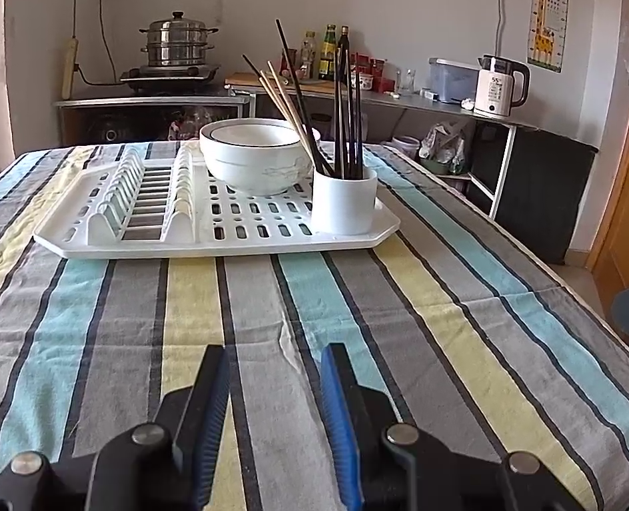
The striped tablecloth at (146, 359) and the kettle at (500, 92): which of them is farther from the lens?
kettle
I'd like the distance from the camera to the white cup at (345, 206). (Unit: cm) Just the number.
40.9
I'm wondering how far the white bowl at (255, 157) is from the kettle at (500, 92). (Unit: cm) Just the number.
126.9
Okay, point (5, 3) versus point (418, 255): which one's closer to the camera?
point (418, 255)
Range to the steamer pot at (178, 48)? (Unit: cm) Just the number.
131.8
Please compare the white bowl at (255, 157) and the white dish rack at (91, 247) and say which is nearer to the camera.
white dish rack
